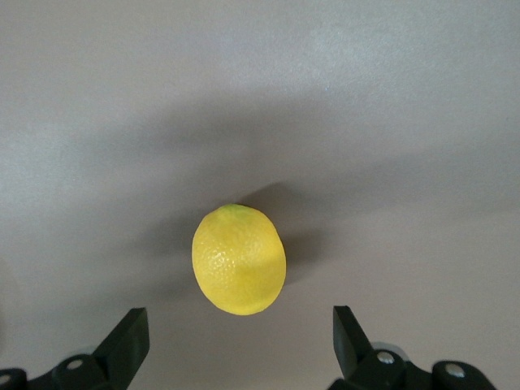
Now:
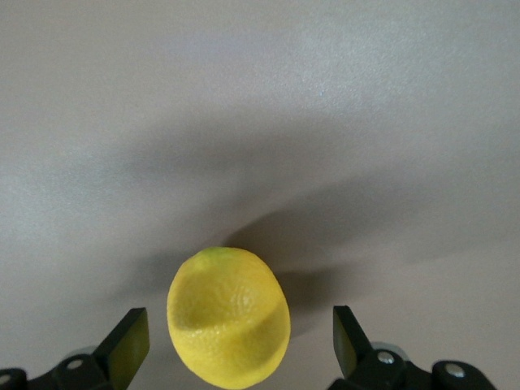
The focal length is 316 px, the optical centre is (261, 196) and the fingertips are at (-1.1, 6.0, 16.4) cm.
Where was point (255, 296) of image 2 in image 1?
[263, 243]
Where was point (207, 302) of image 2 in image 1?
[226, 244]
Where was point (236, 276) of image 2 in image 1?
[249, 226]
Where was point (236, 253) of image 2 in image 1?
[250, 210]
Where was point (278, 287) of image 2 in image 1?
[278, 239]
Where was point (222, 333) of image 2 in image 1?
[237, 266]
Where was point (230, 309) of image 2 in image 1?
[244, 250]
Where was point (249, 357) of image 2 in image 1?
[255, 287]
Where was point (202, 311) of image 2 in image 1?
[222, 250]
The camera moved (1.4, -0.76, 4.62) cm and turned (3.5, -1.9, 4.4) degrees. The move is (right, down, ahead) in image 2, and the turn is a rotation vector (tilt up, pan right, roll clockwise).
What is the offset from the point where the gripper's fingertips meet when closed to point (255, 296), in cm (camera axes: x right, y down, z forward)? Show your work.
Same point in image 1: (263, 243)
Lens distortion: small
Without the rotation = (263, 243) rotated by (-3.5, 1.9, -4.4) degrees = (278, 262)
Shift in y = 262 - 296 = -34 px
Pixels from centre = 262 - 196 = 66 px
Depth = (focal length * move down - pixels from centre * move ahead) / shift = (316 * (-0.76) - 66 * 4.62) / (-34) = (-240.16 - 304.92) / (-34) = -545.08 / (-34) = 16.0 cm
Right of the camera = (x - centre x) * depth / focal length = (255 - 261) * 16.0 / 316 = -0.3 cm
Down from the camera = (y - centre y) * depth / focal length = (296 - 196) * 16.0 / 316 = 5.1 cm
From the fingertips = (right, down, depth) - fingertips = (-0.3, 5.1, 16.0) - (-1.1, 6.0, 16.4) = (0.8, -0.9, -0.4) cm
Between the fingers? yes
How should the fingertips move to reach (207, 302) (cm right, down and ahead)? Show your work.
Same point in image 1: (226, 244)
Lens distortion: small
Without the rotation = (226, 244) rotated by (-3.5, 1.9, -4.4) degrees = (241, 266)
Shift in y = 266 - 302 = -36 px
Pixels from centre = 266 - 196 = 70 px
Depth = (focal length * move down - pixels from centre * move ahead) / shift = (316 * (-0.76) - 70 * 4.62) / (-36) = (-240.16 - 323.4) / (-36) = -563.56 / (-36) = 15.7 cm
Right of the camera = (x - centre x) * depth / focal length = (207 - 261) * 15.7 / 316 = -2.7 cm
Down from the camera = (y - centre y) * depth / focal length = (302 - 196) * 15.7 / 316 = 5.3 cm
From the fingertips = (right, down, depth) - fingertips = (-2.7, 5.3, 15.7) - (-1.1, 6.0, 16.4) = (-1.6, -0.7, -0.7) cm
Between the fingers? yes
